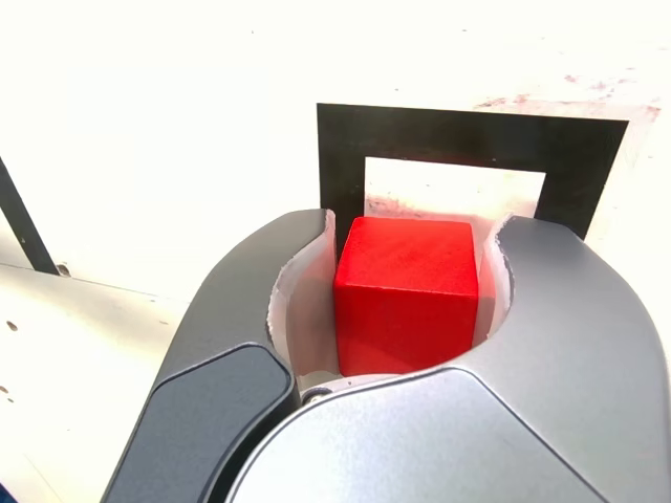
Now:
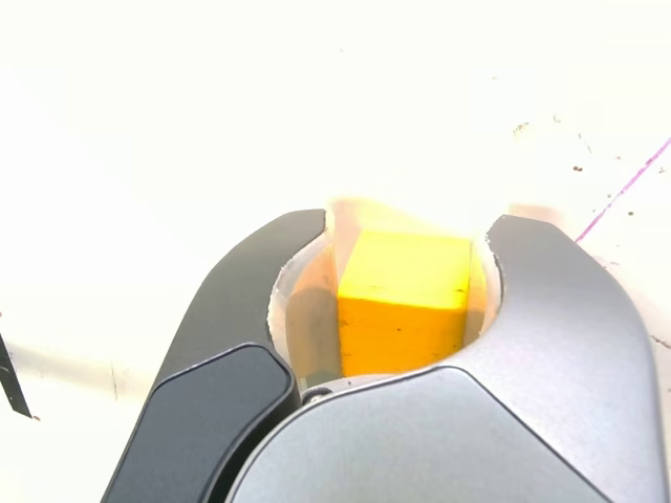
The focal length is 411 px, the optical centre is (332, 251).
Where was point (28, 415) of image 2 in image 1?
[52, 268]
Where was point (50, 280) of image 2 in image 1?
out of view
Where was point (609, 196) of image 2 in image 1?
out of view
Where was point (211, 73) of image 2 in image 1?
out of view
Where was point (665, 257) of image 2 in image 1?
out of view
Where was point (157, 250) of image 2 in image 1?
out of view
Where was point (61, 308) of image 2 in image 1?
out of view
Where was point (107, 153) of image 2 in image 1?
out of view
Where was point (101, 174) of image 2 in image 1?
out of view
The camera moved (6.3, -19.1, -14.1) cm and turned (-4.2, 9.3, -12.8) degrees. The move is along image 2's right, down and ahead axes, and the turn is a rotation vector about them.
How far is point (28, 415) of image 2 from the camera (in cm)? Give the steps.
In image 1: (52, 268)
Lens distortion: small
Corrected for the turn = (52, 268) rotated by (4.2, -9.3, 12.8) degrees = (-53, 159)
Parallax in y = 159 - 415 = -256 px
Pixels from centre = 159 - 251 = -92 px
Depth = (focal length * move down - pixels from centre * move ahead) / parallax = (411 * (-19.1) - (-92) * (-14.1)) / (-256) = (-7850.1 - 1297.2) / (-256) = -9147.3 / (-256) = 35.7 cm
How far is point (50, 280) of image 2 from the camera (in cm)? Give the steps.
In image 1: out of view, so can't triangulate
Estimated depth: about 23.6 cm
